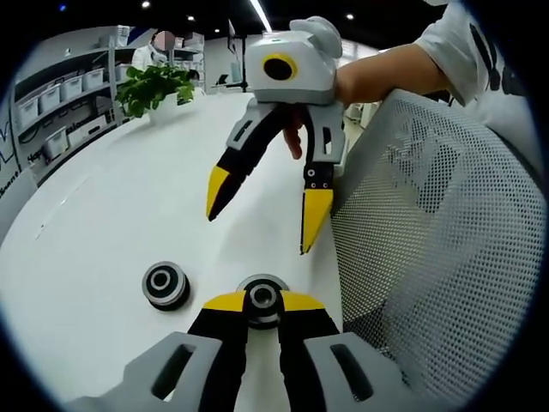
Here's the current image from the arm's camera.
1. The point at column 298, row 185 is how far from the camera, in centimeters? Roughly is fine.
The point at column 298, row 185 sits about 27 cm away.
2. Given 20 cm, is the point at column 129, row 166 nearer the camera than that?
Nope.
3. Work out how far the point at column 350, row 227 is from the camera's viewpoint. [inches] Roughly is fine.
Somewhere near 8 in.
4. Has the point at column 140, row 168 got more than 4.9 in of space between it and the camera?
Yep.
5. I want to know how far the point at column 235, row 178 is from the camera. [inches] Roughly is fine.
Close to 6 in.
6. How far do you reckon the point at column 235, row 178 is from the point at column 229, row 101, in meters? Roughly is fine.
The distance is about 1.06 m.
